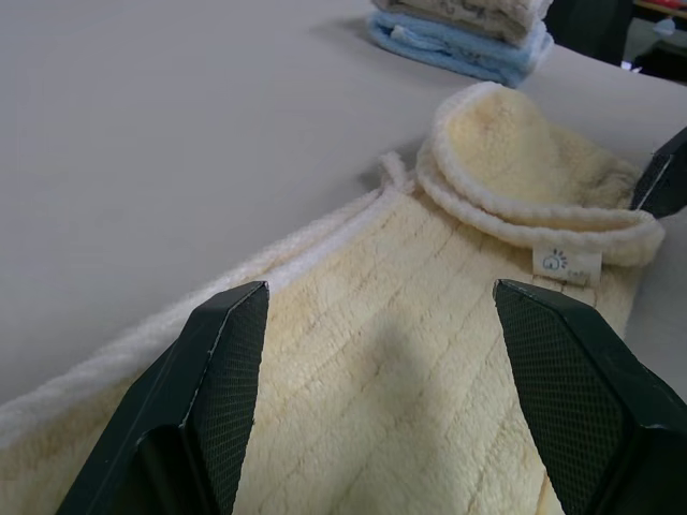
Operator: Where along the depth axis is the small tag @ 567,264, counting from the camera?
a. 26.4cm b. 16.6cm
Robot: b
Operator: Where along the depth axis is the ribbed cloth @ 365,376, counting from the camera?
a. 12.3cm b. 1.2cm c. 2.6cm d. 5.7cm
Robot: a
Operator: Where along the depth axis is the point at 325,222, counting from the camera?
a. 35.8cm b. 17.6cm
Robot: b
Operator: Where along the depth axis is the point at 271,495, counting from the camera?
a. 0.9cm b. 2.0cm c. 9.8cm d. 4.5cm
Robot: c
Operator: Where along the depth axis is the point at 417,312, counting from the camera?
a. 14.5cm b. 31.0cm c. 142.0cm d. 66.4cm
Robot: a
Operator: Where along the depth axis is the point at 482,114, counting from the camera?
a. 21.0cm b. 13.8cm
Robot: a
